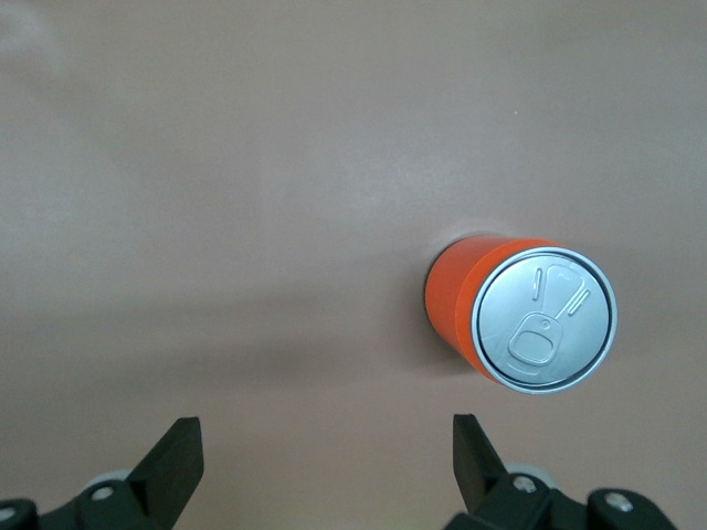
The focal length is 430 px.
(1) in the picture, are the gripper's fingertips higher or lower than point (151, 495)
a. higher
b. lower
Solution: a.
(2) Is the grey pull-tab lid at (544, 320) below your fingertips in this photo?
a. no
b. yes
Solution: a.
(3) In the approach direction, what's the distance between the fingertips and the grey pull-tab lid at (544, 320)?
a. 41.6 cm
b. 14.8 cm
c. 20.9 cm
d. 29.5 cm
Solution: d.
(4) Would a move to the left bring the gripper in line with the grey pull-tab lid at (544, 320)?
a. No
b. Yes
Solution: a.
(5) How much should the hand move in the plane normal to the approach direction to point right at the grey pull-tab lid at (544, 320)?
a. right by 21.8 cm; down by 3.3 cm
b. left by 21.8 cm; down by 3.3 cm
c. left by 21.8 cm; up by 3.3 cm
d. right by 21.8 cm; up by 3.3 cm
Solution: a.
